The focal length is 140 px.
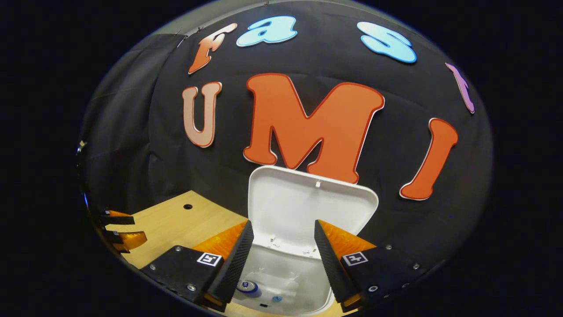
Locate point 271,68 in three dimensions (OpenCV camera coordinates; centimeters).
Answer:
(-2.9, -26.7, 28.2)

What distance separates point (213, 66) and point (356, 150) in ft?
1.739

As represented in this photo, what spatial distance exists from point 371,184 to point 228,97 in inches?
19.12

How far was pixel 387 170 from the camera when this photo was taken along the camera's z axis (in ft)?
0.943

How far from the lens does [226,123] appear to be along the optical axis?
1.283 ft

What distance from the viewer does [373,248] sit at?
0.213ft

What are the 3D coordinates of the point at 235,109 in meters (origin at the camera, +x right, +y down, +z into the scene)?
(-0.133, -0.169, 0.361)

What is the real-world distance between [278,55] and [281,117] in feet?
0.650

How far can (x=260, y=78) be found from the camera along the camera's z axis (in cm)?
29.8

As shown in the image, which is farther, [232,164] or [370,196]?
[232,164]

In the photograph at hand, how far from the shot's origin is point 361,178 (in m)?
0.322

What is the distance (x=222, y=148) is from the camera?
0.443 m

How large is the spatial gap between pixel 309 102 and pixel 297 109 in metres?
0.036

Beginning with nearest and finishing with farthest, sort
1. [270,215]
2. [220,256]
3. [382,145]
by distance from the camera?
[220,256] → [270,215] → [382,145]

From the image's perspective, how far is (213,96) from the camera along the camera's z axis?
36.7 cm

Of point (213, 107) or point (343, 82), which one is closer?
point (343, 82)

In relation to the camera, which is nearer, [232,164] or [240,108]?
[240,108]

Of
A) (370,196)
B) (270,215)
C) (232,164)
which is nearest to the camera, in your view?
(370,196)

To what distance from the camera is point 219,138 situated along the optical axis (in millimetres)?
430

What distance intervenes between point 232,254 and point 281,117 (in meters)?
0.317

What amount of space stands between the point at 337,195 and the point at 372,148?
20.6 cm

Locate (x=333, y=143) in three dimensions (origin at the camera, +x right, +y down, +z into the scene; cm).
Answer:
(11.6, -4.9, 30.6)

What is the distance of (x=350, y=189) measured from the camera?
0.501ft
